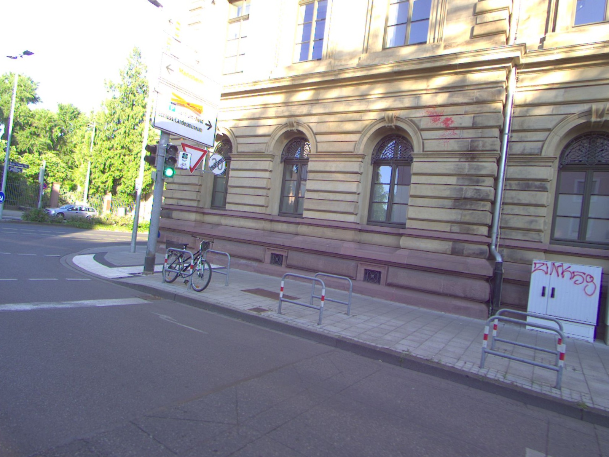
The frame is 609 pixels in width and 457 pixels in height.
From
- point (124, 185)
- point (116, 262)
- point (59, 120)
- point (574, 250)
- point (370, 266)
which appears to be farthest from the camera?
point (59, 120)

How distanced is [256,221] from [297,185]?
328cm

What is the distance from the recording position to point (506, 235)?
27.4 ft

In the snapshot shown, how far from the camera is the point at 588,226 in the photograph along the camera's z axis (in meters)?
8.00

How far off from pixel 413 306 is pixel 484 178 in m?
3.27

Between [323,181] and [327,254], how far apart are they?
199 centimetres

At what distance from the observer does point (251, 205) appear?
1208 cm

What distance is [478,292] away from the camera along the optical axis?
8.08 metres

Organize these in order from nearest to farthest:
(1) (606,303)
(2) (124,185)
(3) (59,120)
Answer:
(1) (606,303)
(2) (124,185)
(3) (59,120)

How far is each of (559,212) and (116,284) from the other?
10143 millimetres

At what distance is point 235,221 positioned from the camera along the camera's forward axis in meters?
12.4

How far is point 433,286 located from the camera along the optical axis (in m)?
8.61

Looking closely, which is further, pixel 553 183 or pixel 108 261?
pixel 108 261

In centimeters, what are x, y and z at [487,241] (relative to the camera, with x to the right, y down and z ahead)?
(406, 28, 815)

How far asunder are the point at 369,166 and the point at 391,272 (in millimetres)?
2932

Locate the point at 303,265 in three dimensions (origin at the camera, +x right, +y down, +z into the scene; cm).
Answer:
(-1, 101, 1061)

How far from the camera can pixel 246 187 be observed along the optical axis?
12278 mm

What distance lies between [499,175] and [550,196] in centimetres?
113

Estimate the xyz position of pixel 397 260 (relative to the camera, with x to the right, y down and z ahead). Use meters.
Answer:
(2.28, 0.76, 9.12)

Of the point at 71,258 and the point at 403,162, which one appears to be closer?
the point at 403,162

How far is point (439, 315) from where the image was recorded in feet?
26.2

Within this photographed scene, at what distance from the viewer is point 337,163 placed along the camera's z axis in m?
10.4

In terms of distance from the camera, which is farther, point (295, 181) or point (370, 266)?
point (295, 181)
